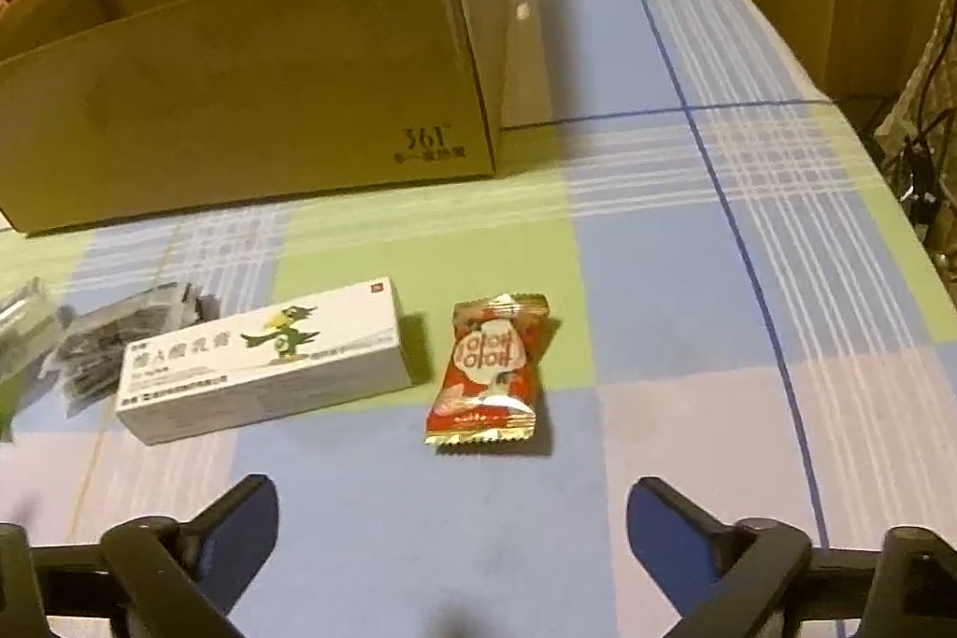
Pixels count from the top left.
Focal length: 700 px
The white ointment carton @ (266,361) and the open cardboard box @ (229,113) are 13.6 cm apart.
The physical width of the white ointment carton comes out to 4.6 cm.
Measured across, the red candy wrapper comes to 3.4 cm.
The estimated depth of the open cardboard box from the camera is 32.4 cm.
